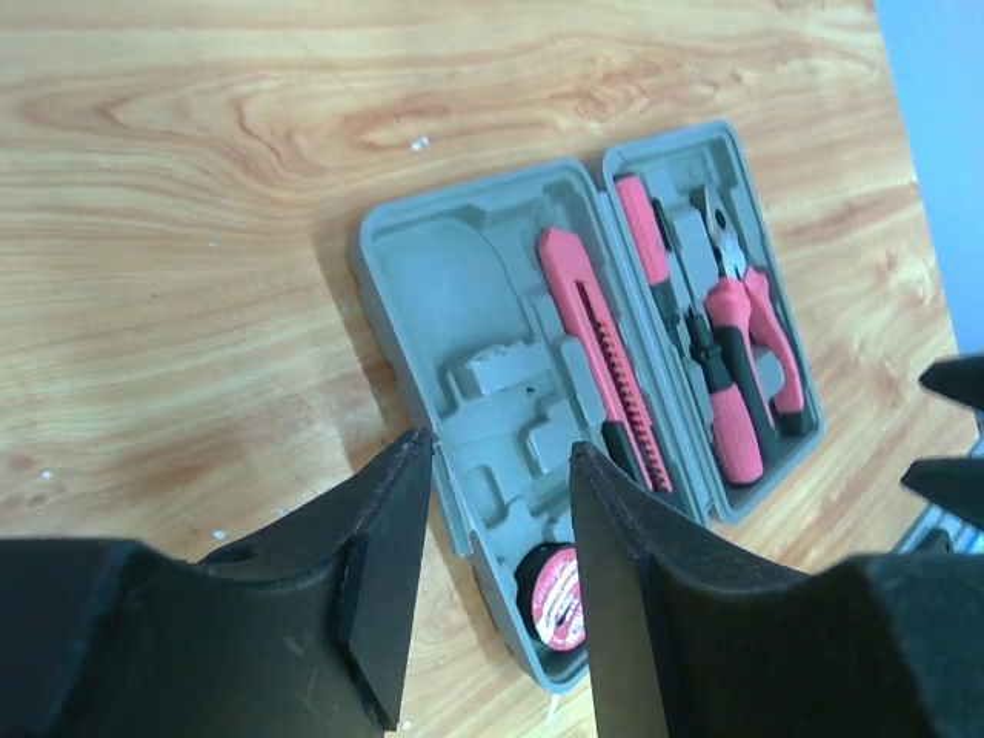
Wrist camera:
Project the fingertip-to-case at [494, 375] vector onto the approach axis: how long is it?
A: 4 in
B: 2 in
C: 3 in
C
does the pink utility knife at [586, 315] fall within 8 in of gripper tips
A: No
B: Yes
B
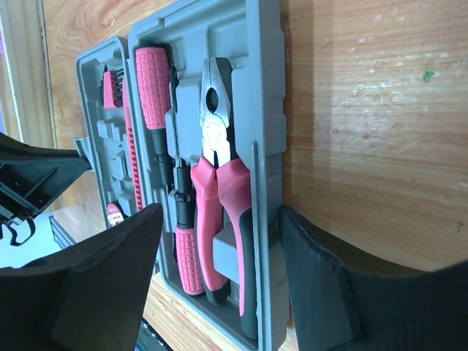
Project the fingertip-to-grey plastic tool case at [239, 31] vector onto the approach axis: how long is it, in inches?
3 in
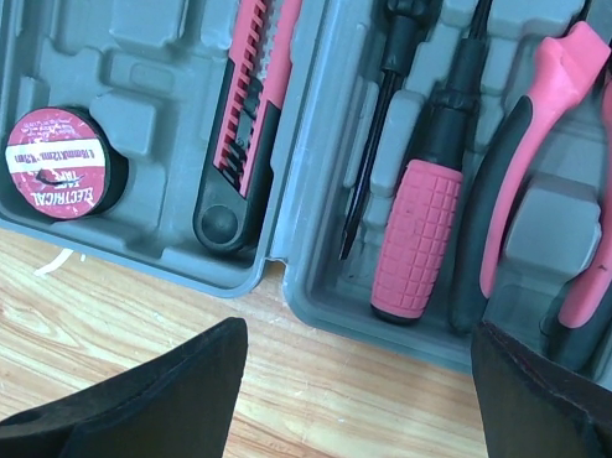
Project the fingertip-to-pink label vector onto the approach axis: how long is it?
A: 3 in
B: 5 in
A
